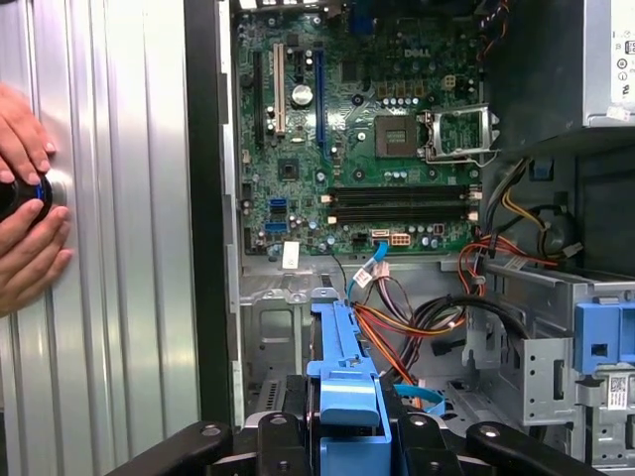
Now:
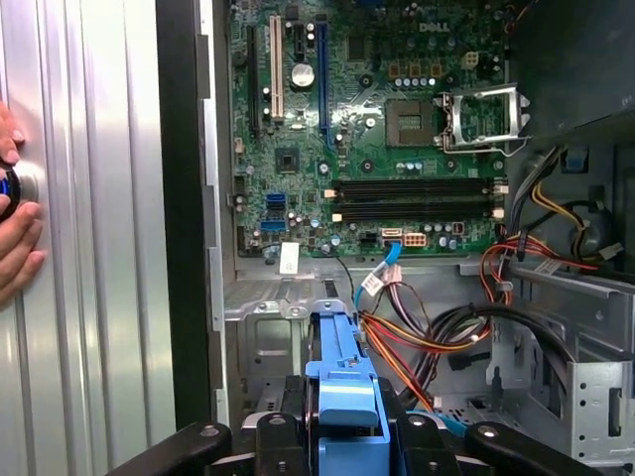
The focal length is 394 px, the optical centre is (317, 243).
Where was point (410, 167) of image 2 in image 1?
[396, 175]
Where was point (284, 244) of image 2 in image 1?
[286, 243]
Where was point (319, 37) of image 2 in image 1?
[317, 61]
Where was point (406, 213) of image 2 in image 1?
[393, 216]
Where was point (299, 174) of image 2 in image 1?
[298, 181]
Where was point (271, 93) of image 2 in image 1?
[274, 111]
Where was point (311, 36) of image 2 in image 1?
[309, 61]
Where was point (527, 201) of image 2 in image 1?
[498, 206]
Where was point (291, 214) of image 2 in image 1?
[291, 217]
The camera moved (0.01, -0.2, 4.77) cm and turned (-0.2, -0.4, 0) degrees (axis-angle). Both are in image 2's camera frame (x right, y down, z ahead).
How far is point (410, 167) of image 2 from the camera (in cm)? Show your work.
Same point in image 1: (396, 175)
Lens distortion: small
With the camera's turn undone = (396, 175) rotated by (0.2, 0.4, 0) degrees = (399, 173)
Disparity in x = 399 - 410 = -11 px
Pixels from centre = 399 - 317 = 82 px
Depth = (focal length × move right - pixels from centre × move ahead) / disparity = (394 × 0.01 - 82 × 4.77) / (-11) = (3.94 - 391.14) / (-11) = -387.2 / (-11) = 35.2 cm
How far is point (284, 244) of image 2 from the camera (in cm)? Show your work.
Same point in image 1: (286, 243)
Lens distortion: small
With the camera's turn undone = (286, 243) rotated by (0.2, 0.4, 0) degrees = (289, 242)
Disparity in x = 289 - 284 = 5 px, too small to triangulate
Estimated depth ≈ 30.1 cm
